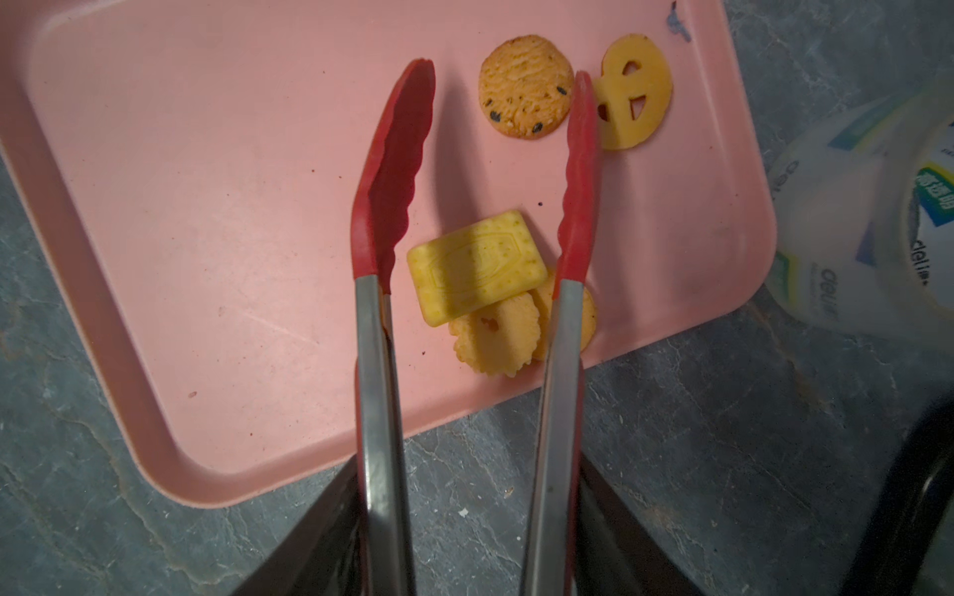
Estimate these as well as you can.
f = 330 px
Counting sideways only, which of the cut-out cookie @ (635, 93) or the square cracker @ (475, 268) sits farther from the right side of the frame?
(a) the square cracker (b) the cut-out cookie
a
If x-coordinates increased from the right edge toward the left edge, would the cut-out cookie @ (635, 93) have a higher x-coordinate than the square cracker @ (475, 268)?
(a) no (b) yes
a
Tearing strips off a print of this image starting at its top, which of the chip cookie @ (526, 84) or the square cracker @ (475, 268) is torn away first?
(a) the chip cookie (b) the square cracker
a
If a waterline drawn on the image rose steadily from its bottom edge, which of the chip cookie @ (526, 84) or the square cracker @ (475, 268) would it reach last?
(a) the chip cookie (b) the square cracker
a
